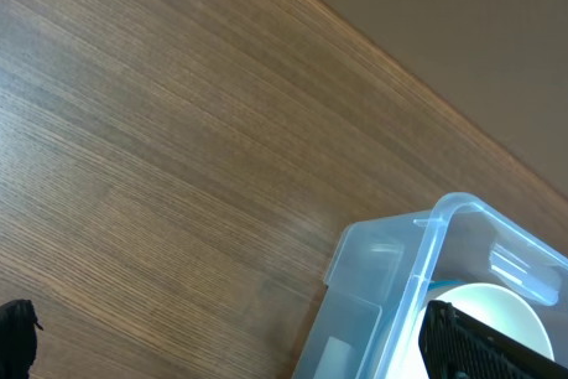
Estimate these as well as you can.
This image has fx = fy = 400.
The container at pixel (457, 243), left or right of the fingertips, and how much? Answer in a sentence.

In the left-right direction, the container at pixel (457, 243) is displaced from the claw by 19.0 cm to the right.

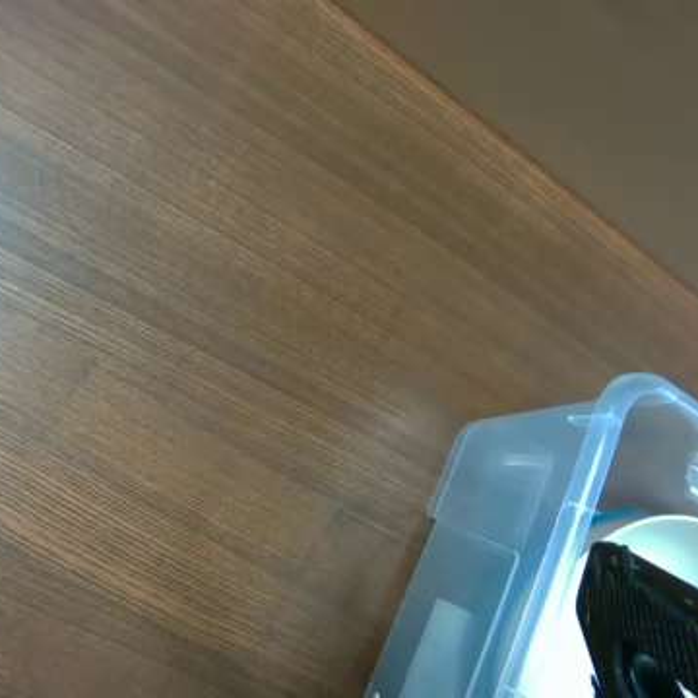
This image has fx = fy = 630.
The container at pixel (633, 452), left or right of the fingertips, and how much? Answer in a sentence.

In the left-right direction, the container at pixel (633, 452) is displaced from the claw by 18.9 cm to the right.

